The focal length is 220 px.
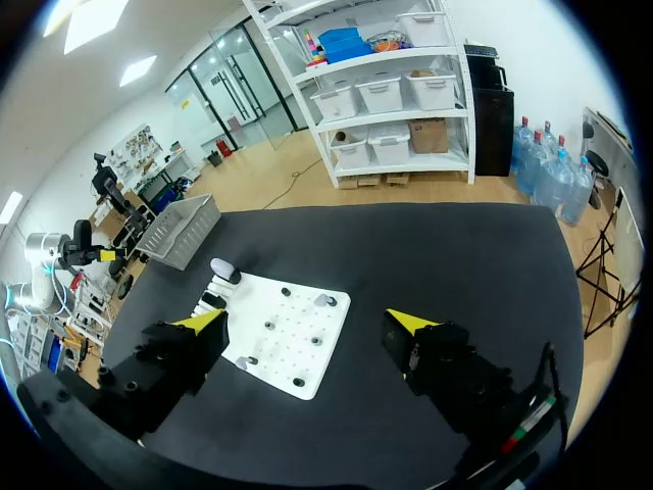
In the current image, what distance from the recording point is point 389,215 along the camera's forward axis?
0.371m

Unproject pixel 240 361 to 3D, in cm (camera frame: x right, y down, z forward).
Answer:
(-9.7, 16.6, 24.2)

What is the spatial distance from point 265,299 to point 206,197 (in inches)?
16.73

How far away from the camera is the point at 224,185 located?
2.998 metres

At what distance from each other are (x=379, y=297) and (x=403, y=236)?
114mm

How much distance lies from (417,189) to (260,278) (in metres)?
1.452

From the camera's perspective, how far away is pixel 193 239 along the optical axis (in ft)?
1.762

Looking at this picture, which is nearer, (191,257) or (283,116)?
(191,257)

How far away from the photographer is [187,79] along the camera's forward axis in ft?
9.485

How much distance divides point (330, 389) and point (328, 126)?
1534 millimetres

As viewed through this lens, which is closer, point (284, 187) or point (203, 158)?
point (284, 187)

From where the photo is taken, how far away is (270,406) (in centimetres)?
21.9

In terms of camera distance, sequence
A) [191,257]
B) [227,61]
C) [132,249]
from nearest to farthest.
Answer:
[191,257], [227,61], [132,249]

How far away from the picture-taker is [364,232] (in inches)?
14.53

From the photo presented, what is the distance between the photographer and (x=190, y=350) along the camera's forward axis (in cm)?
6.2

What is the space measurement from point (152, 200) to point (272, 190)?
2.557 m

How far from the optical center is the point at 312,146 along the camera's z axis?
2704mm

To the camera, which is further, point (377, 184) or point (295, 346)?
point (377, 184)

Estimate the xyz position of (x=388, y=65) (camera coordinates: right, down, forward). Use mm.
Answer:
(598, -1369, 1230)

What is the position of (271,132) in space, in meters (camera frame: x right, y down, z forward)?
(-0.747, -1.922, 3.550)

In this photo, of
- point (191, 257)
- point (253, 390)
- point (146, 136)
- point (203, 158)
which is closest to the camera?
point (253, 390)

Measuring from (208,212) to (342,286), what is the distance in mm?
460

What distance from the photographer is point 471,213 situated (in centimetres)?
29.7
